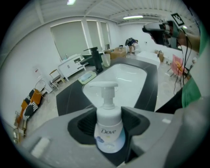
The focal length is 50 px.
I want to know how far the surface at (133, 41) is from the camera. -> 266.0 centimeters
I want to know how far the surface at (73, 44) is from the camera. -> 170.6 centimeters
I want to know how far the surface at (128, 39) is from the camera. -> 269.9 centimeters
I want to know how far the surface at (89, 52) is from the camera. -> 247.9 centimeters
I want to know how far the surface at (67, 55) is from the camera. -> 173.5 centimeters
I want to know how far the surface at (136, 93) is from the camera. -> 21.7 centimeters
